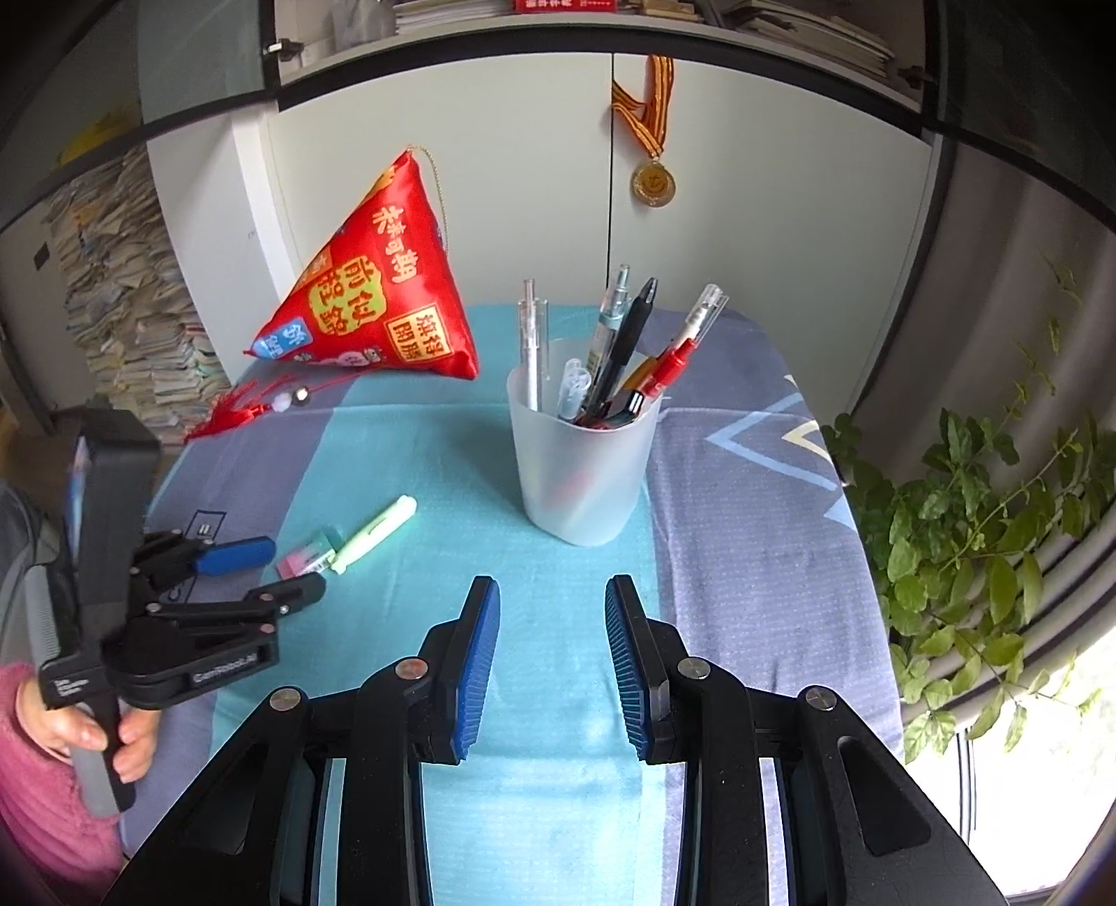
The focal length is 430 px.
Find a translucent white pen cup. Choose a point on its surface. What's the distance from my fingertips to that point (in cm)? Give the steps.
Where the fingertips would meet: at (557, 594), depth ≈ 12.9 cm
Translucent white pen cup: at (579, 476), depth ≈ 20.4 cm
Forward = object depth - fingertip depth = 20.4 - 12.9 = 7.5 cm
Right of the fingertips ≈ 1.1 cm
Down from the fingertips ≈ -3.6 cm
Straight-line distance = √(forward² + right² + down²) = √(7.5² + 1.1² + (-3.6)²) = 8.4 cm
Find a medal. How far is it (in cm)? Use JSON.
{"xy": [653, 184], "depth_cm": 47.2}
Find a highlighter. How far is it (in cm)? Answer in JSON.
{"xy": [401, 511], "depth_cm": 25.5}
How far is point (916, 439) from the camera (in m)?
0.58
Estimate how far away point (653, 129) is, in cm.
41.3
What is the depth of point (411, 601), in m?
0.23
